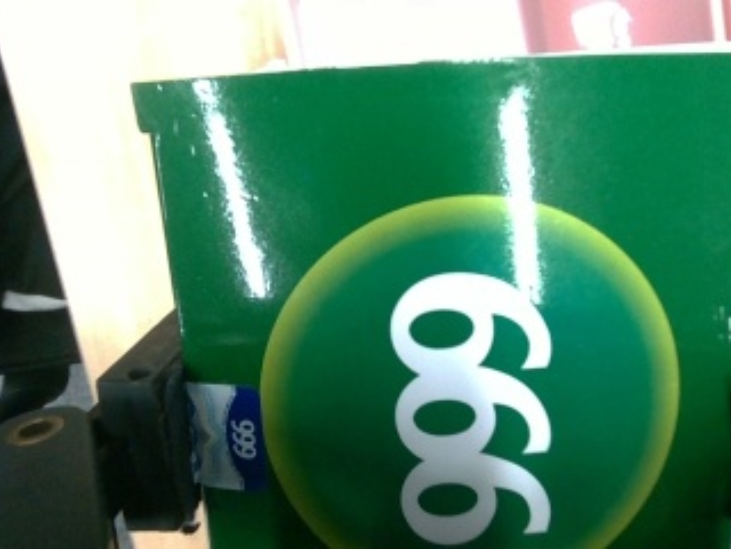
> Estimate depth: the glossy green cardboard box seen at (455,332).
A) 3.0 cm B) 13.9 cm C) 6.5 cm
C
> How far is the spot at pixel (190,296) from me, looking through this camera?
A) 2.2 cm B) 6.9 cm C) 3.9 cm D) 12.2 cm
B
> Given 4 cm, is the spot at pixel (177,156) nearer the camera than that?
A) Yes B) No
B
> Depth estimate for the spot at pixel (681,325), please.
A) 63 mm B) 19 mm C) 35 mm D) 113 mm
A
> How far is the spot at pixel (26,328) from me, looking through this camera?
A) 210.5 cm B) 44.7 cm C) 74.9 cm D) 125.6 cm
B
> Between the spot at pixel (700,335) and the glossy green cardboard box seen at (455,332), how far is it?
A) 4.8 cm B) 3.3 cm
B
